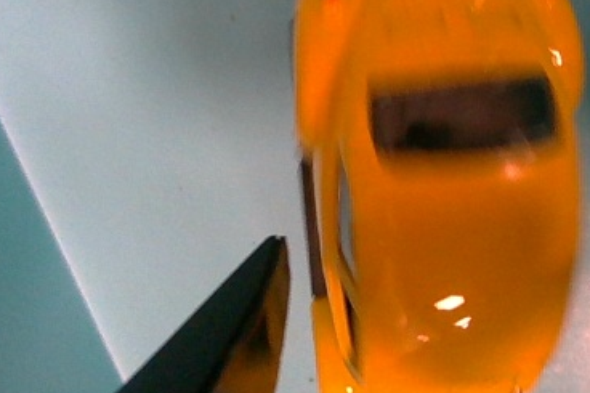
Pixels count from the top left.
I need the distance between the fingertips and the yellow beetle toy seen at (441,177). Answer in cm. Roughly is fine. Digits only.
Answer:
2
